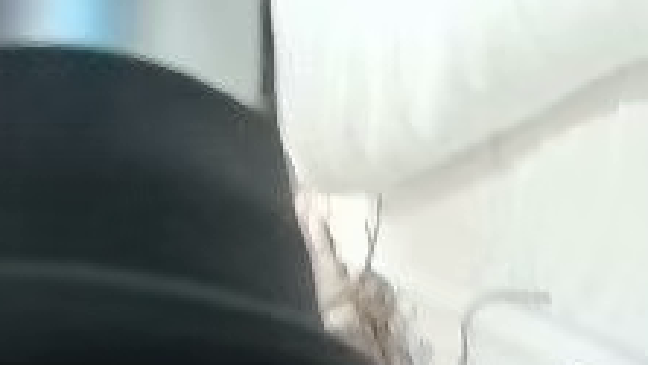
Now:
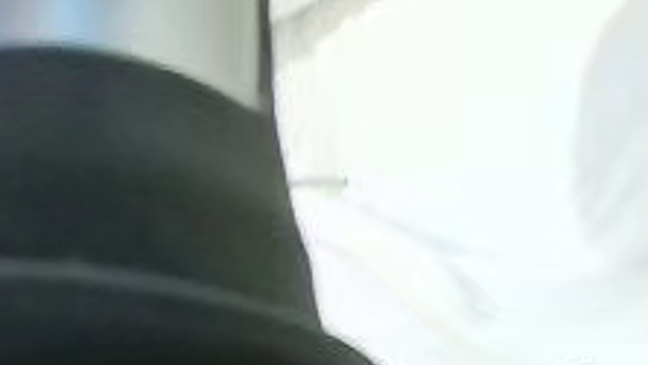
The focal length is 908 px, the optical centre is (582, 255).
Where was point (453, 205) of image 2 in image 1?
out of view
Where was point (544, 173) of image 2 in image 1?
out of view
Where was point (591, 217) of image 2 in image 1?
out of view
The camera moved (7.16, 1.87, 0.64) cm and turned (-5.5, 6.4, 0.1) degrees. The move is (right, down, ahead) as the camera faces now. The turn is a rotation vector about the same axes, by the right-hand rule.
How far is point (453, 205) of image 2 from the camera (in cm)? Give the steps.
Match in image 1: out of view, so can't triangulate
Depth by eye: about 55.5 cm
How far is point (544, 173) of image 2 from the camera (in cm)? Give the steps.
Match in image 1: out of view, so can't triangulate
Depth by eye: about 48.6 cm
